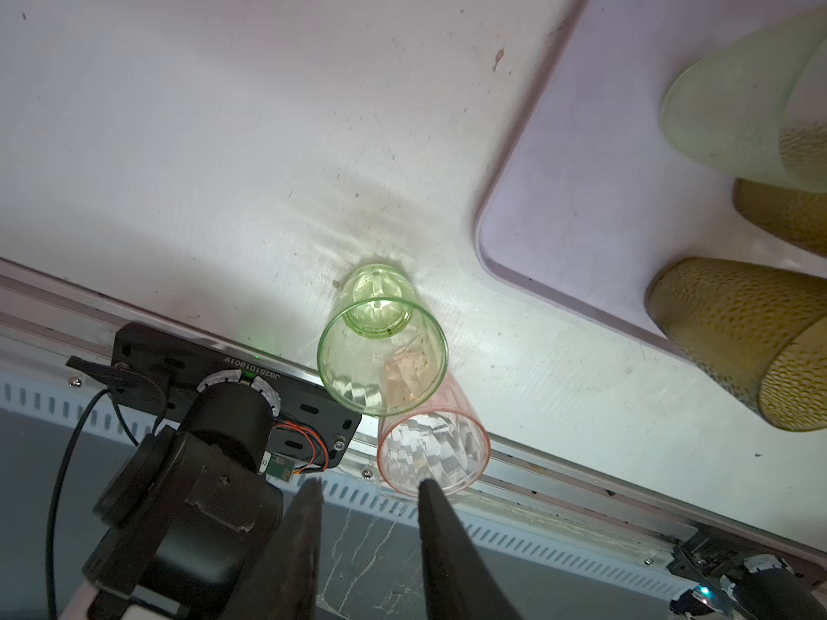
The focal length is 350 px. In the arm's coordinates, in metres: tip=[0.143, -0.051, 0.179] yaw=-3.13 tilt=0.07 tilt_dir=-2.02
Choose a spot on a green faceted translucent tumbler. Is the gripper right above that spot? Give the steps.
Green faceted translucent tumbler: at (371, 326)
Where the gripper would land: (357, 292)
Gap right in the picture: about 0.011 m
Gap up in the picture: about -0.035 m
Picture right, in the arm's axes = (cos(yaw), sin(yaw)) = (cos(-3.13), sin(-3.13)) = (-1.000, -0.012)
Picture up, in the arm's axes = (-sin(yaw), cos(yaw)) = (0.012, -1.000)
Move = gap right * picture right + gap up * picture up = 0.011 * (-1.000, -0.012) + (-0.035) * (0.012, -1.000) = (-0.011, 0.035) m
Goal = tip + move = (0.143, -0.051) + (-0.011, 0.035) = (0.132, -0.016) m
Length of the move = sqrt((-0.011)^2 + 0.035^2) = 0.037 m
Lined up (within 0.02 m)? 0.037 >= 0.02, so no
